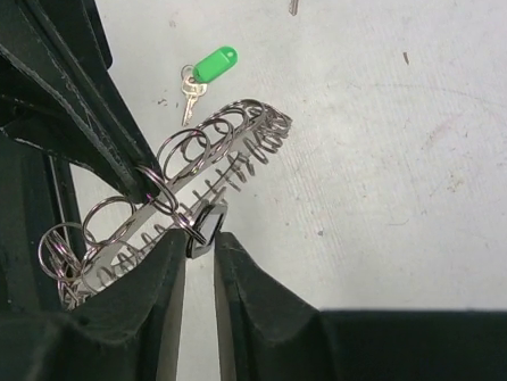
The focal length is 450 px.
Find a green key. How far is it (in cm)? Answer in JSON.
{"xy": [224, 59], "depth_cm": 44.2}
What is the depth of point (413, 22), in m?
0.426
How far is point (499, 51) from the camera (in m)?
0.410
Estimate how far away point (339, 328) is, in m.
0.033
